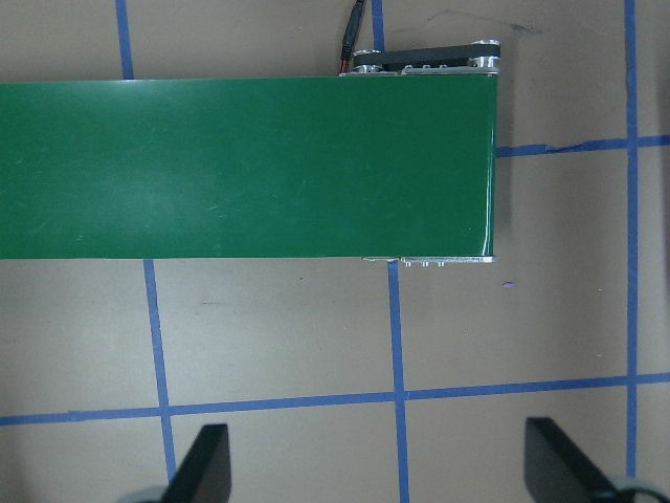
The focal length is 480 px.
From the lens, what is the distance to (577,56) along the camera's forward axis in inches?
17.99

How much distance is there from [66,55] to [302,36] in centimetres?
22.6

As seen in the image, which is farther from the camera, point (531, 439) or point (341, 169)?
point (341, 169)

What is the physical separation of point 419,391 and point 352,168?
24.5 cm

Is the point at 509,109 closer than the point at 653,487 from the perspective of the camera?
Yes

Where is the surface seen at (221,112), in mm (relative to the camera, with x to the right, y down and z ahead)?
(-99, -112, 400)

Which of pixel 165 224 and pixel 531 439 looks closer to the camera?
pixel 531 439

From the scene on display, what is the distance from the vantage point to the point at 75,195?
1.335 feet

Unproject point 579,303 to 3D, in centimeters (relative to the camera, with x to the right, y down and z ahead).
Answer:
(23.9, 5.5, 48.6)

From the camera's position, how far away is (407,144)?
15.80 inches

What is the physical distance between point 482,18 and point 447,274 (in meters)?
0.245

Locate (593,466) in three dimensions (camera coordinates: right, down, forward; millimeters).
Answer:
(60, 52, 115)

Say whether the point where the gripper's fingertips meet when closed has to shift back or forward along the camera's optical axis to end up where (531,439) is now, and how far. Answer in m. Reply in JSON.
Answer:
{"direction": "back", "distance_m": 0.020}

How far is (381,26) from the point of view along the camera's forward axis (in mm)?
455

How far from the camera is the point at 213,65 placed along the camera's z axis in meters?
0.460

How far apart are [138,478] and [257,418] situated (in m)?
0.145

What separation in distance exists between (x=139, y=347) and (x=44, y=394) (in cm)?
11.5

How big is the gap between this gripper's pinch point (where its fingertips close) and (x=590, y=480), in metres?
0.068

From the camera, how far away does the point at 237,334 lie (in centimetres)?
49.3

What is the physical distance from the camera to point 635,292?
0.484 m

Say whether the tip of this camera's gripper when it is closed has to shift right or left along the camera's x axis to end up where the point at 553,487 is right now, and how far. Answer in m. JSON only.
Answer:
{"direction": "right", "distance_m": 0.045}

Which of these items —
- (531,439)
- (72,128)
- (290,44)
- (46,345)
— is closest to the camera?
(531,439)

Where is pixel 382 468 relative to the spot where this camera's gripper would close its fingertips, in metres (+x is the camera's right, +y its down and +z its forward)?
(0.033, 0.172, 0.350)

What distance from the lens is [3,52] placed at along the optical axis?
460mm

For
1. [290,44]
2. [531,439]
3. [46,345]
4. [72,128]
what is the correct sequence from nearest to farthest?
[531,439] → [72,128] → [290,44] → [46,345]

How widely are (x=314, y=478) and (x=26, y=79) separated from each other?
1.617 ft

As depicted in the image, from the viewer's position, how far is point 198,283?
19.15 inches
